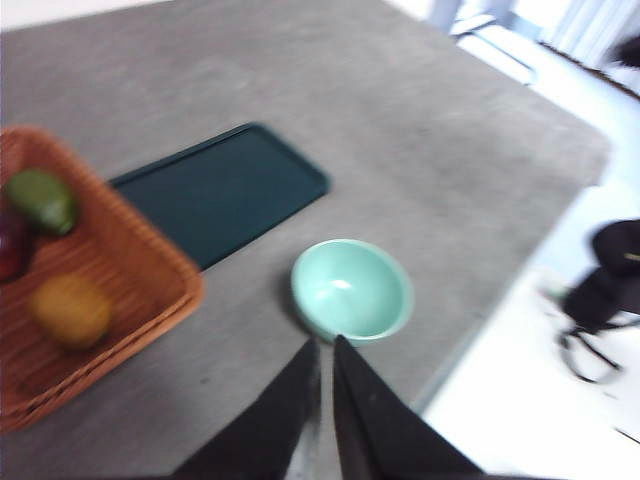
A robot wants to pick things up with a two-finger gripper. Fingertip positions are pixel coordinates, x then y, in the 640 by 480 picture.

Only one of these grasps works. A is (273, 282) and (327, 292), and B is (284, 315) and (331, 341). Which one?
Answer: A

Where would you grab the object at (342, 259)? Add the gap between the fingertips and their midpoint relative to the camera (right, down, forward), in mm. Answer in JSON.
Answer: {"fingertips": [[291, 258], [327, 290]], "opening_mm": 55, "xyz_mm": [-21, 37, 501]}

